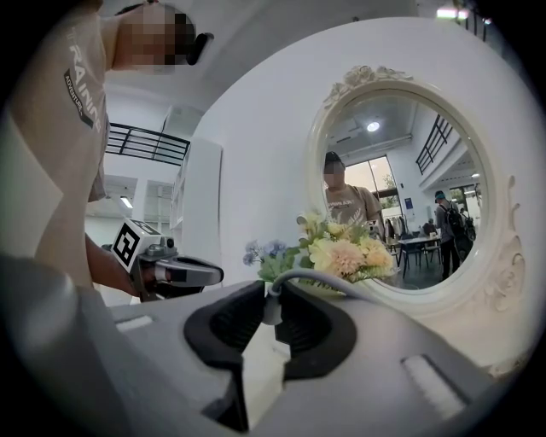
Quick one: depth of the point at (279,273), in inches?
That's 13.3 inches.
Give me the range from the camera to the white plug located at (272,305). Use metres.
Roughly 0.100 metres from the viewpoint.
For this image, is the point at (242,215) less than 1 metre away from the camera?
Yes.
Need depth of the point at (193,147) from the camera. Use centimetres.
83.0 centimetres.
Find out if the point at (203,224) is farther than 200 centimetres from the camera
No.
